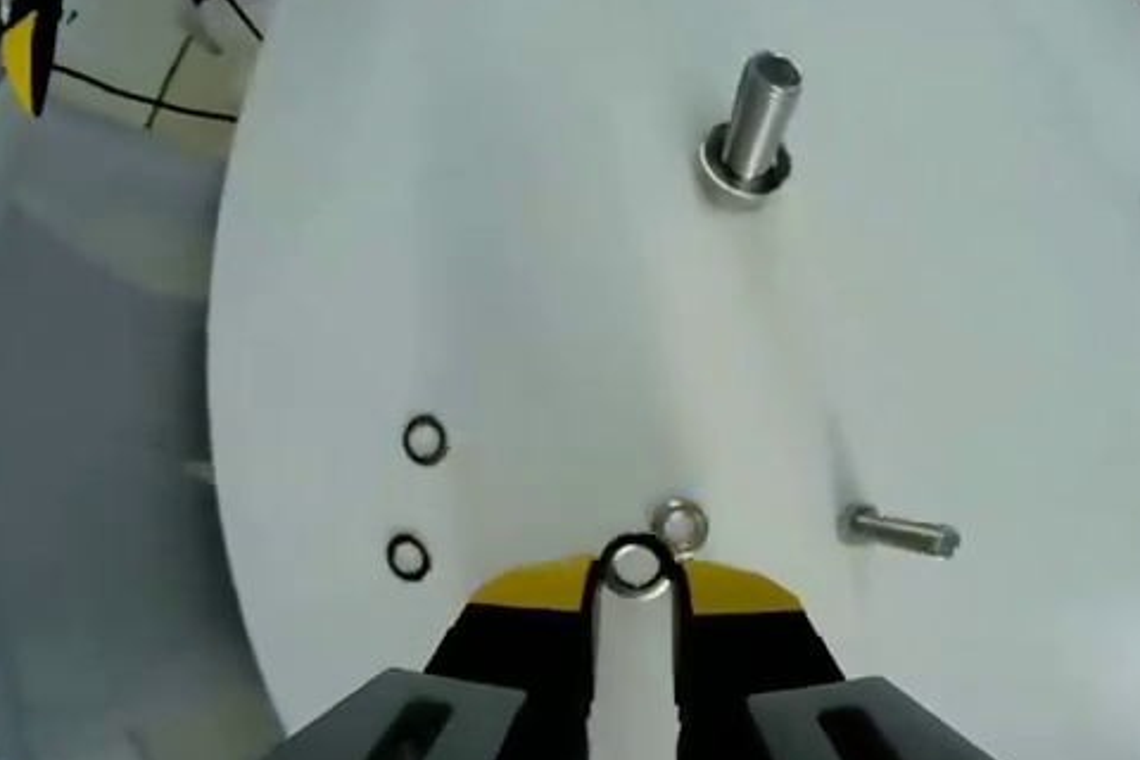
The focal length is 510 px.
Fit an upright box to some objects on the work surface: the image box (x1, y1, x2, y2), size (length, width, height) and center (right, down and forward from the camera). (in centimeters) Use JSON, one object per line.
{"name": "silver metal bolt", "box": [698, 52, 803, 207], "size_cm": [3.2, 2.8, 6.5], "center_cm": [6.0, -8.2, 15.1]}

